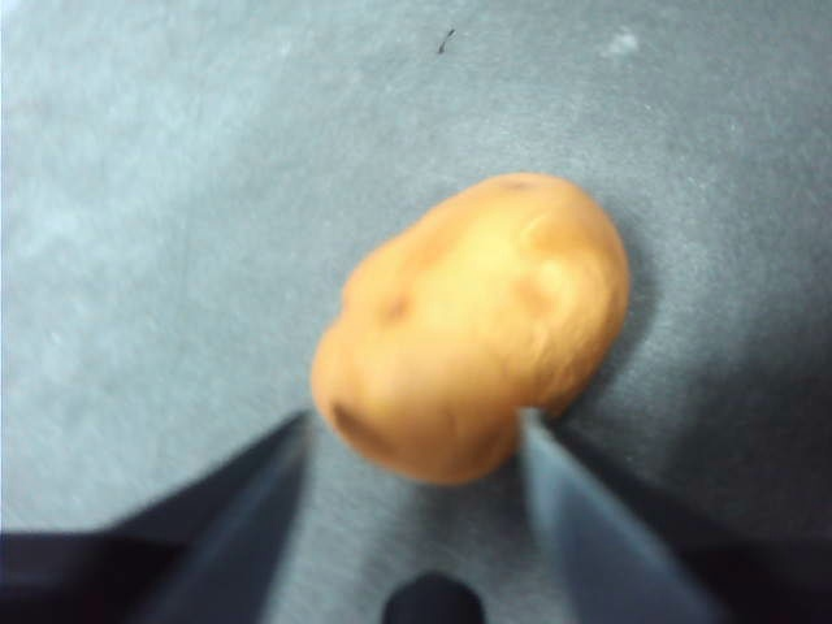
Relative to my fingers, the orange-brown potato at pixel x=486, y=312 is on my right.
